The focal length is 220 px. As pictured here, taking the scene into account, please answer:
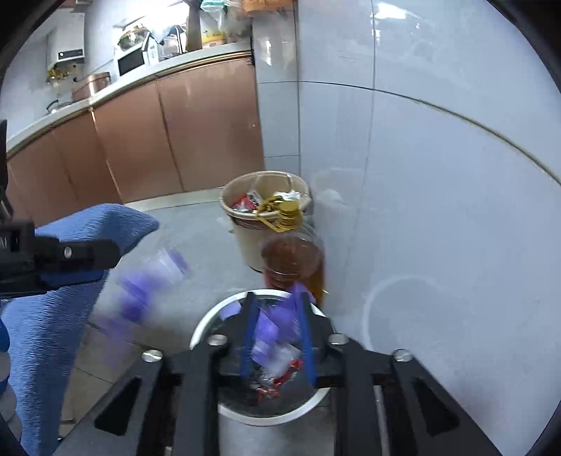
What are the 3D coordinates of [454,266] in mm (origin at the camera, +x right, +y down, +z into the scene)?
(110, 14, 100)

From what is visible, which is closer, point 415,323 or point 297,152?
point 415,323

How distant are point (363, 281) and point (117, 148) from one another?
1.25 m

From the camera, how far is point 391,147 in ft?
0.53

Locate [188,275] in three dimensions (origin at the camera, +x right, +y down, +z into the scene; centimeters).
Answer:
(-34.6, 12.5, 78.7)

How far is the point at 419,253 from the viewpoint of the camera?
142mm

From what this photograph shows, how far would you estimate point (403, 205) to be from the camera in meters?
0.16

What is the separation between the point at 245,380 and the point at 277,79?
81.0 cm

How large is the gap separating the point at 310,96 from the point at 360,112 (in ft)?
1.07

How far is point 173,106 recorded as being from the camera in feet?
2.47

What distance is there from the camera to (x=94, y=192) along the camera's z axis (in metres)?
0.81

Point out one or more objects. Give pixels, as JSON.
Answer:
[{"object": "purple wrapper", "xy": [267, 326]}]

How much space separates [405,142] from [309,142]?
0.48 metres

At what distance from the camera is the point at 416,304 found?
0.15 m

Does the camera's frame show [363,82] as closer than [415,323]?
No

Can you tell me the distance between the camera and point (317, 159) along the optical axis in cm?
48.8

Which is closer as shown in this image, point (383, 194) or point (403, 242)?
point (403, 242)

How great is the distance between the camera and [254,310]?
0.319 feet
